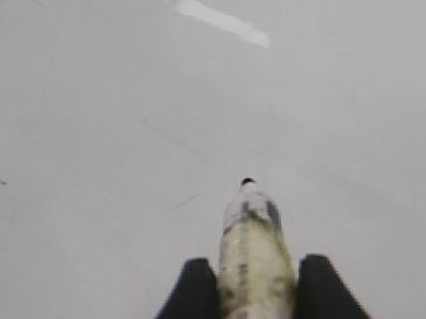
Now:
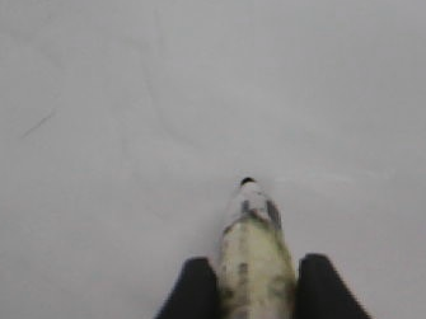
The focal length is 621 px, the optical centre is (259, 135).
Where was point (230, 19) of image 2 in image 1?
[323, 140]
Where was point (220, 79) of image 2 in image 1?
[314, 177]
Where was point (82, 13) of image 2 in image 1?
[226, 130]
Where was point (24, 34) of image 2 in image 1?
[187, 142]
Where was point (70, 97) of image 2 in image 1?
[214, 184]
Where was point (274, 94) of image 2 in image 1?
[349, 189]
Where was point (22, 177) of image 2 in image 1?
[177, 235]
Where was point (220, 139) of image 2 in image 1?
[313, 216]
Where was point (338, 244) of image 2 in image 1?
[389, 289]
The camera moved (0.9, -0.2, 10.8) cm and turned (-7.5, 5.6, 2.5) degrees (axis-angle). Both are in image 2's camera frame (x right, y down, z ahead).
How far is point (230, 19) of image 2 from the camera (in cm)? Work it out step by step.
Match in image 1: (323, 140)
Lens distortion: small
Without the rotation = (323, 140) rotated by (7.5, -5.6, -2.5) degrees = (261, 57)
Parallax in y = 57 - 19 = 38 px
Pixels from centre = 57 - 135 = -78 px
Depth = (focal length * move down - pixels from centre * move ahead) / parallax = (621 * (-0.2) - (-78) * 10.8) / 38 = (-124.2 - (-842.4)) / 38 = 718.2 / 38 = 18.9 cm
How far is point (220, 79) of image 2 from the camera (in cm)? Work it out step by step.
Match in image 1: (314, 177)
Lens distortion: small
Without the rotation = (314, 177) rotated by (7.5, -5.6, -2.5) degrees = (253, 94)
Parallax in x = 253 - 220 = 33 px
Pixels from centre = 253 - 259 = -6 px
Depth = (focal length * move right - pixels from centre * move ahead) / parallax = (621 * 0.9 - (-6) * 10.8) / 33 = (558.9 - (-64.8)) / 33 = 623.7 / 33 = 18.9 cm
